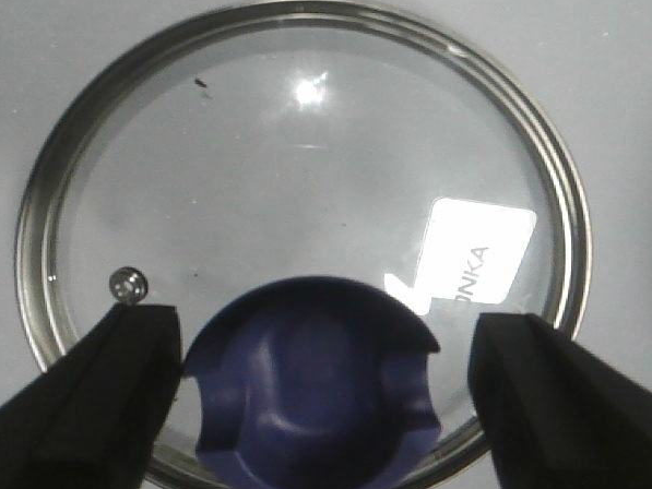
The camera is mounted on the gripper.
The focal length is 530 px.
In camera coordinates, the surface at (452, 368) has a depth of 0.192 meters.
In this image, the surface at (630, 19) is behind the surface at (63, 418) by roughly 0.079 meters.
Relative to the camera, the surface at (522, 143) sits at a depth of 0.165 meters.
Between the surface at (542, 124) and the surface at (641, 472), the one closer to the camera is the surface at (641, 472).
The distance from the camera to the surface at (464, 320) is 0.185 meters.
The distance of the surface at (464, 320) from the surface at (63, 418) is about 0.139 meters.
The Euclidean distance from the surface at (522, 143) to the surface at (452, 368) measures 0.081 meters.
